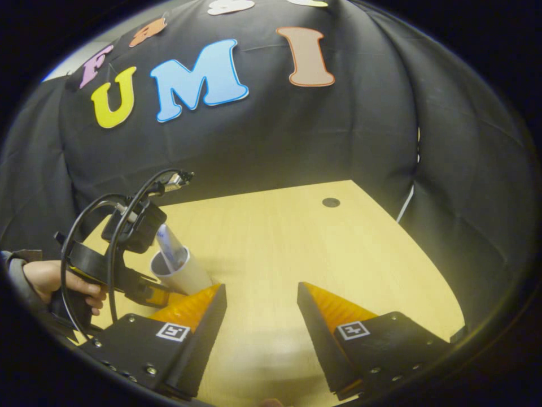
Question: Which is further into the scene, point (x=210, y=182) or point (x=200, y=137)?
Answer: Point (x=210, y=182)

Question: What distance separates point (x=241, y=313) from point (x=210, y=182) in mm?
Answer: 513 millimetres

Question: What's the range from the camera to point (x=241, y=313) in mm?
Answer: 242 millimetres

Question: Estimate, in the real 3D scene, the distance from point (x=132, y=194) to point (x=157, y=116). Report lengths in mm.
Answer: 409 millimetres

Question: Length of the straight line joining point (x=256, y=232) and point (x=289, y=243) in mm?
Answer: 95 millimetres

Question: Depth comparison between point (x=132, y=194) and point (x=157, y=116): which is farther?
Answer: Point (x=132, y=194)

